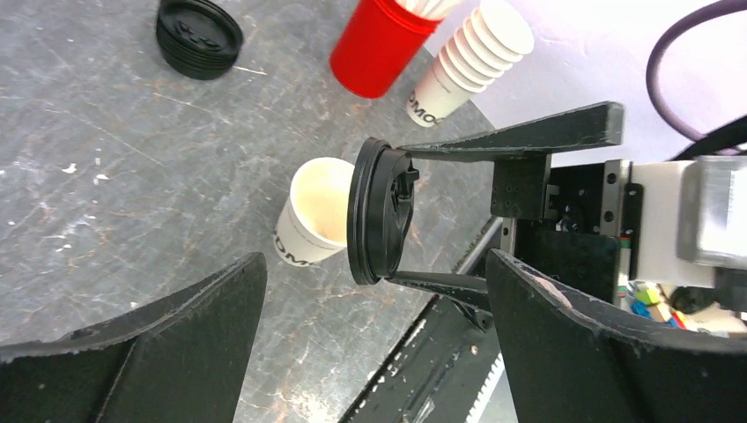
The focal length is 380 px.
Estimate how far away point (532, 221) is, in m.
0.247
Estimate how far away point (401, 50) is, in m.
0.512
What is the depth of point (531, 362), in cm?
10.4
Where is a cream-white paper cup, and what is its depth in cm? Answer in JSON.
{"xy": [309, 235], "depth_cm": 33.0}
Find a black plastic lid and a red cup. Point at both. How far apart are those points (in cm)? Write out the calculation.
Black plastic lid: pixel (385, 175), depth ≈ 20.6 cm
Red cup: pixel (385, 34), depth ≈ 49.3 cm
Offset in the image plane ≈ 21.1 cm
Depth offset = 49.3 - 20.6 = 28.7 cm
Total distance = √(offset in the image plane² + depth offset²) = √(21.1² + 28.7²) = 35.6 cm
